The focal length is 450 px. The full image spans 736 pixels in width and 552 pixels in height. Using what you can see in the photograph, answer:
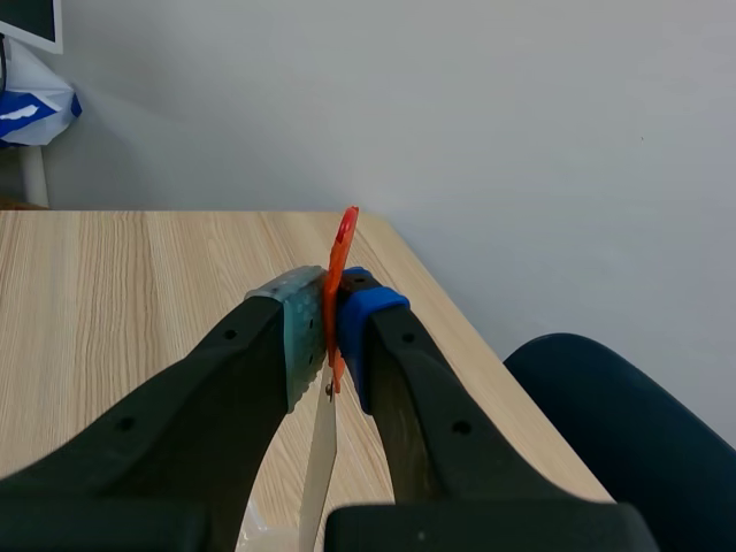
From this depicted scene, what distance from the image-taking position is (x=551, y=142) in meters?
0.707

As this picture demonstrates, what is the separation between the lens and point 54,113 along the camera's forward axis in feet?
2.282

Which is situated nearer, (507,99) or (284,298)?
(284,298)

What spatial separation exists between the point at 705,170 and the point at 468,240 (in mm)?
381

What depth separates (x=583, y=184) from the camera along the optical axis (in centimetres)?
73.4

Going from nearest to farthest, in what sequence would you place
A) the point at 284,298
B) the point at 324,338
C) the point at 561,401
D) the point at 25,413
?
the point at 284,298 → the point at 324,338 → the point at 25,413 → the point at 561,401

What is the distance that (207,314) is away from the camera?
0.520 m

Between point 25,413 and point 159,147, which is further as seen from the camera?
point 159,147

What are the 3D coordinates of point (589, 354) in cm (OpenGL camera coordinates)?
(26.4, -10.1, -55.0)

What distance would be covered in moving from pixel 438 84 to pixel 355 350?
2.182 ft

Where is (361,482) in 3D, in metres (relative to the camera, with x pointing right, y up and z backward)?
(-0.012, -0.191, -0.408)

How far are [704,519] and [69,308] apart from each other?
68.5 cm

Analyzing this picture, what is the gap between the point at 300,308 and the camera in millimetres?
109

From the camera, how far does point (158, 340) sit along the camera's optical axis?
47.1 centimetres

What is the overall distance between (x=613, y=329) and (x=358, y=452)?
668mm

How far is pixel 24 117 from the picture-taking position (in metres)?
0.654

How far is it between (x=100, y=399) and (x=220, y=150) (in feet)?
1.696

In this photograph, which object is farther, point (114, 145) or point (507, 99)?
point (114, 145)

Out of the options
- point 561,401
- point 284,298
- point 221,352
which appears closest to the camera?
point 221,352

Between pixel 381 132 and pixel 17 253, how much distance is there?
524 millimetres

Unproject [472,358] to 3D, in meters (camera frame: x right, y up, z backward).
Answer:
(0.126, -0.110, -0.583)

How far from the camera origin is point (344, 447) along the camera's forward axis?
1.416 ft

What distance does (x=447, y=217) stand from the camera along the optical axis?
804 millimetres
